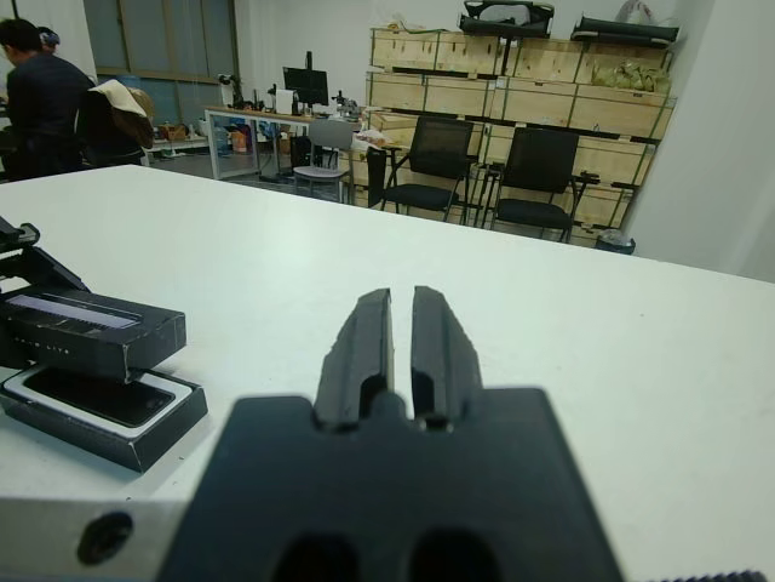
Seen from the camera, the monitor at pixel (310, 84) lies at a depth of 3.60 metres.
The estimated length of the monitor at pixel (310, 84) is 0.42 metres.
